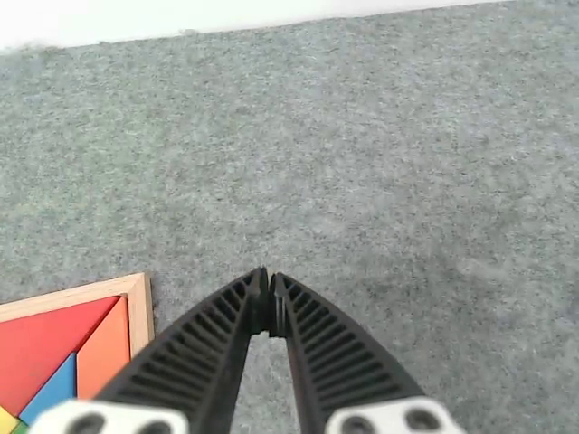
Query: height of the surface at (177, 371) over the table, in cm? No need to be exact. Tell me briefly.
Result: The surface at (177, 371) is 12cm above the table.
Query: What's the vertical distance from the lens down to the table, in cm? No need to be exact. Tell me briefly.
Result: The camera is 21cm above the table.
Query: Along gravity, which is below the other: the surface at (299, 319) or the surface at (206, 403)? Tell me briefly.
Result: Of the surface at (299, 319) and the surface at (206, 403), the surface at (299, 319) is lower.
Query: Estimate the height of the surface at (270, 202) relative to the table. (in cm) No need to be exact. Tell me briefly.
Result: Relative to the table, the height of the surface at (270, 202) is 0cm.
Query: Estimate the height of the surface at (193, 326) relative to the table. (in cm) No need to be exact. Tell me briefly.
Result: Measured up from the table, the surface at (193, 326) is at 12cm.
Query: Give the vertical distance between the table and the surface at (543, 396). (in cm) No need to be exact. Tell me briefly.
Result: Measured up from the table, the surface at (543, 396) is at 0cm.
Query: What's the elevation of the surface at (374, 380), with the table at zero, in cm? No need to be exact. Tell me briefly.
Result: Measured up from the table, the surface at (374, 380) is at 12cm.
